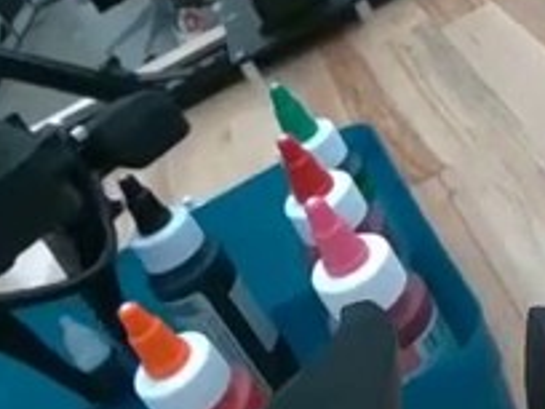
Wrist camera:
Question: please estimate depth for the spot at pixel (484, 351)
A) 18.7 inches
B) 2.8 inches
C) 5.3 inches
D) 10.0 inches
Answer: D

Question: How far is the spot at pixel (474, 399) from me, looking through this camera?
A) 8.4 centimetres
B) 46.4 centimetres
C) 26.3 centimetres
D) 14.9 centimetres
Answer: C

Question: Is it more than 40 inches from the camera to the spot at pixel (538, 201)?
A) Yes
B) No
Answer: B

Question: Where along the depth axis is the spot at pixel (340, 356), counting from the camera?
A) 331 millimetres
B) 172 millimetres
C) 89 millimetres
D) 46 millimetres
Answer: C

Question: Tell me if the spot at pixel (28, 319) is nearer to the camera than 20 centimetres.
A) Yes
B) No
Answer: B

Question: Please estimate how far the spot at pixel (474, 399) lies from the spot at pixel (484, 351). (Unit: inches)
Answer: 0.7 inches

